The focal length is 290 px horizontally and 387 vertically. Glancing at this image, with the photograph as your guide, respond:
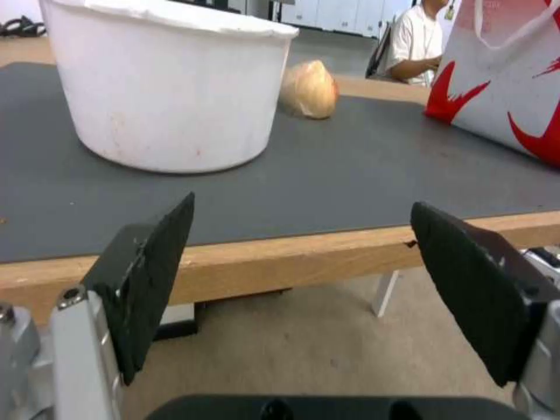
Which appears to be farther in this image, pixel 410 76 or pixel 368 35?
pixel 368 35

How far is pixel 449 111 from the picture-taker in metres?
0.542

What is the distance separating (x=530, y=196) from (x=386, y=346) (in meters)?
0.948

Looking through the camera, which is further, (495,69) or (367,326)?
(367,326)

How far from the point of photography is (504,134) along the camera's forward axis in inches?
18.67

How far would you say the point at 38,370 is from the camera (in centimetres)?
7.0

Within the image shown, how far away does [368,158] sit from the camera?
35.8 centimetres

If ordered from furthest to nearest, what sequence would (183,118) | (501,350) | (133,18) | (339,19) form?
(339,19), (183,118), (133,18), (501,350)

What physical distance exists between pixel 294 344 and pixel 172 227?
3.584ft

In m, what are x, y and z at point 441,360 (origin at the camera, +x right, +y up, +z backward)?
(0.681, -0.465, -1.178)

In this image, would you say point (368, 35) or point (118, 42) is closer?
point (118, 42)

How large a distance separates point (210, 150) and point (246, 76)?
59 mm

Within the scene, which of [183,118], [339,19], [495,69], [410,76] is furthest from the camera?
[339,19]

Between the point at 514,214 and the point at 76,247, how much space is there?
0.406m

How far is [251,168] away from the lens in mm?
292

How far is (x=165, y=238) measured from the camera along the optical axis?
0.100 metres

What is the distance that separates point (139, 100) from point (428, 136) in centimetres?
44.3

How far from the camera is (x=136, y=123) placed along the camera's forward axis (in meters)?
0.232

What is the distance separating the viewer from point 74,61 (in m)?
0.213

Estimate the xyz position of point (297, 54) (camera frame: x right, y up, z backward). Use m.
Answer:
(0.203, 1.269, -3.030)

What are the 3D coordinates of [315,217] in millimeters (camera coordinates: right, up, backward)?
(32, -3, -245)

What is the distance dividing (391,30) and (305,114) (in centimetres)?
208.0

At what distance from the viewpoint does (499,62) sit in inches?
17.92
